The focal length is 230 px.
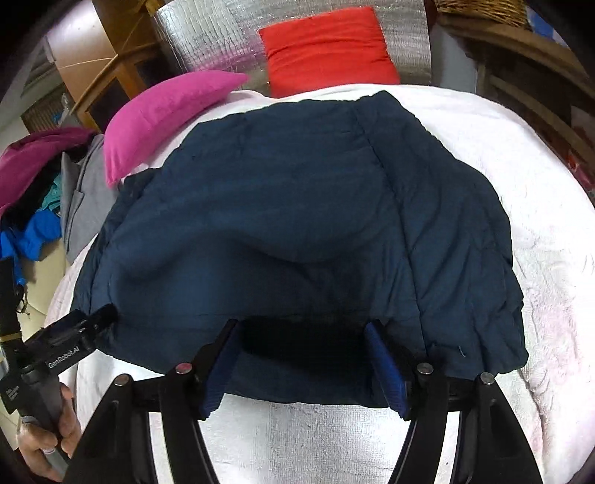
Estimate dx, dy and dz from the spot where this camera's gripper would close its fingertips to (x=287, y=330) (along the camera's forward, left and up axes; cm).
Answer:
(-1.8, 0.8, 0.2)

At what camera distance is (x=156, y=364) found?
0.129 m

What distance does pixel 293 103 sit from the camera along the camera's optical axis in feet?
0.757

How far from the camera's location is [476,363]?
3.29 inches

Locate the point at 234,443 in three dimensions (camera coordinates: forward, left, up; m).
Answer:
(0.121, 0.048, -0.131)

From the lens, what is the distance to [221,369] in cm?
8.0

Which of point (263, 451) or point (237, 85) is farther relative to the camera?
point (237, 85)

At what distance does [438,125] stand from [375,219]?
293mm

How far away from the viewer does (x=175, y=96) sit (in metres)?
0.343

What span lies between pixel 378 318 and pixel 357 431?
0.248ft

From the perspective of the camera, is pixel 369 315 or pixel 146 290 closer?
pixel 369 315

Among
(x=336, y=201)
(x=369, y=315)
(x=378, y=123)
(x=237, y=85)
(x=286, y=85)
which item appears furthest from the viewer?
(x=286, y=85)

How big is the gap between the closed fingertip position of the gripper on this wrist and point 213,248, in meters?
0.072

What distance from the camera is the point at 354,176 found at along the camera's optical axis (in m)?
0.142

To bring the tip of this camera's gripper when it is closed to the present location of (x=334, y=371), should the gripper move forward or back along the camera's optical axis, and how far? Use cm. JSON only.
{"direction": "back", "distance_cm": 2.7}

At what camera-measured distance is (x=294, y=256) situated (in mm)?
124

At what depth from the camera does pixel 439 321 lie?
96 mm

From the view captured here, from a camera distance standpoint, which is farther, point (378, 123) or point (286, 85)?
point (286, 85)

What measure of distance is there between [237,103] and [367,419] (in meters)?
0.620

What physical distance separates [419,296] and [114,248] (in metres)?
0.281

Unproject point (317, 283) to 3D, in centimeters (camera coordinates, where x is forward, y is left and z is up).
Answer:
(11.5, -0.8, -1.1)

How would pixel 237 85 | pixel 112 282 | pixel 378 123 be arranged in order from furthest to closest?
pixel 237 85
pixel 378 123
pixel 112 282

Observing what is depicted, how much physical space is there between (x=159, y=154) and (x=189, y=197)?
0.441 meters

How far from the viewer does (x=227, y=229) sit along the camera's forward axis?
0.140m

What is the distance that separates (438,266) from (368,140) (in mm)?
130

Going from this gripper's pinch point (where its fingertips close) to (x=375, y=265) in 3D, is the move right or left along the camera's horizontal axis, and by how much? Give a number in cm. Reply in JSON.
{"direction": "right", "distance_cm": 3.7}

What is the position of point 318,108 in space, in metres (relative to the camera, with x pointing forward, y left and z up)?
(0.218, -0.020, 0.174)
